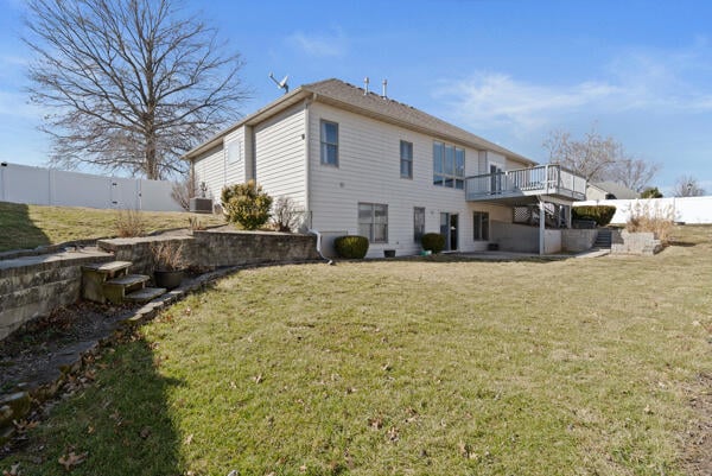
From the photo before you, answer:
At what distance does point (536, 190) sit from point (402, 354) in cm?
1418

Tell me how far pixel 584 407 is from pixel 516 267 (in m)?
8.60

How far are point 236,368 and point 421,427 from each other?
1.93 m

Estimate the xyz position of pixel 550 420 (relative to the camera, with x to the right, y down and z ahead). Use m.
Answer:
(1.55, 1.46, 2.68)

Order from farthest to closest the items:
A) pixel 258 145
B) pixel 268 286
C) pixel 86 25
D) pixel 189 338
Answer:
1. pixel 86 25
2. pixel 258 145
3. pixel 268 286
4. pixel 189 338

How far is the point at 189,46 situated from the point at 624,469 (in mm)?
28826

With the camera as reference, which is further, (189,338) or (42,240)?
(42,240)

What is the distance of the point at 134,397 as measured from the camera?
294 cm

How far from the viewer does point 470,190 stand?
17.0 m

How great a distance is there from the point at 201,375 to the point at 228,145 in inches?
547

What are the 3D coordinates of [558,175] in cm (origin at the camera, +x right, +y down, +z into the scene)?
(898, -279, 1486)

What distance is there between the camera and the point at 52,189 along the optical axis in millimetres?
15562

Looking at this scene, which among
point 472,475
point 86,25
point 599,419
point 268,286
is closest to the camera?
point 472,475

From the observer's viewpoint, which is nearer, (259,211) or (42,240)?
(42,240)

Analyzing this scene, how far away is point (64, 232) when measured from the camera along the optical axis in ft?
25.9

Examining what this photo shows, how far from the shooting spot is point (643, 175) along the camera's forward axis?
48656 mm

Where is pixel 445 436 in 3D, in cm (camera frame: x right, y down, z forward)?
(67, 149, 251)

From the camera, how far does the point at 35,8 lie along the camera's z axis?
61.2ft

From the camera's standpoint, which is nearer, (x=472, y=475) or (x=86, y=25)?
(x=472, y=475)

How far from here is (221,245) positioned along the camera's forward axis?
327 inches

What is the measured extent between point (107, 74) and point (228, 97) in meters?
7.15

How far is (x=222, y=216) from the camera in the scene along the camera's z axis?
1464cm

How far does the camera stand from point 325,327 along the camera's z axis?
15.1 ft
